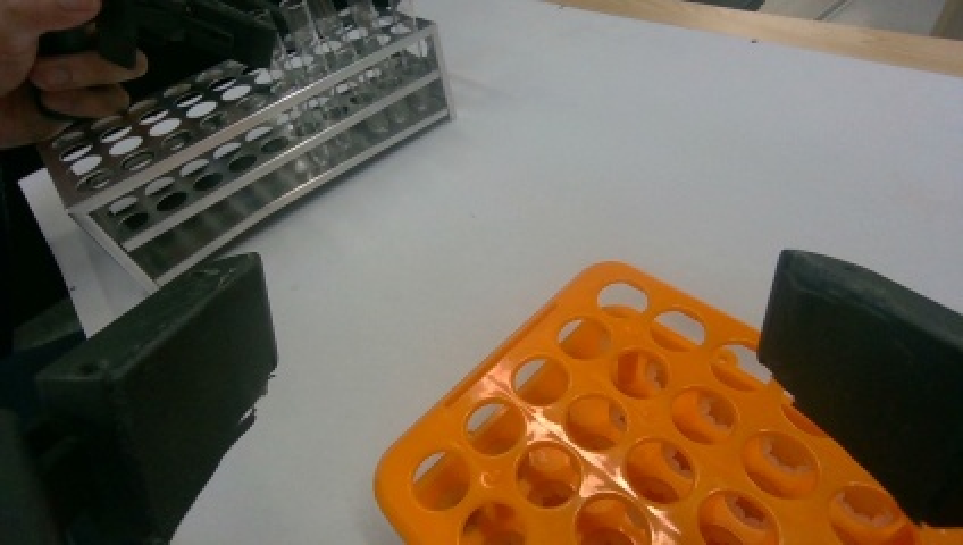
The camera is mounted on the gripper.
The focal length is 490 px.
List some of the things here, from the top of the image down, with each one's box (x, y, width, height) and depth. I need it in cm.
1. glass test tube: [307, 0, 50, 68], 31.8 cm
2. metal test tube rack: [39, 16, 415, 275], 30.5 cm

